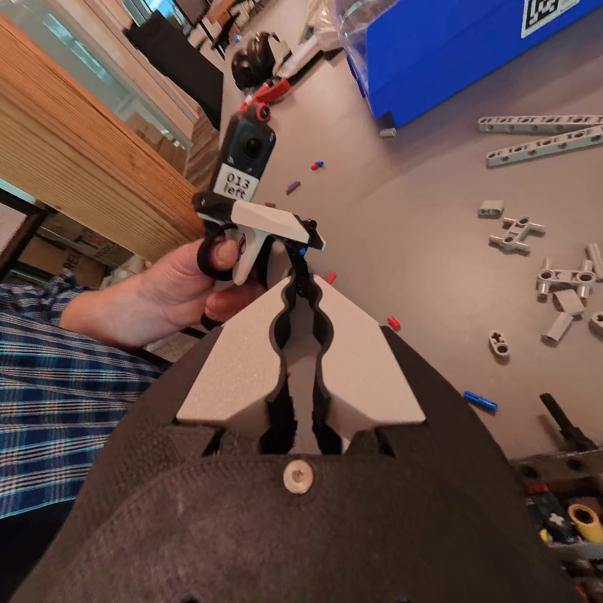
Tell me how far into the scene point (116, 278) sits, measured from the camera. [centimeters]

Roughly 219.3 cm.

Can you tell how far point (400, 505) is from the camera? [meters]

Roughly 0.046 m.

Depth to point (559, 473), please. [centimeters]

Roughly 10.3 cm.

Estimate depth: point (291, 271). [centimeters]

Roughly 18.4 cm.

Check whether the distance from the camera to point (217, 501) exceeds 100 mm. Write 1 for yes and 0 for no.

0

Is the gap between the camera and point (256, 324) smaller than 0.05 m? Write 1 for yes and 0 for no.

0

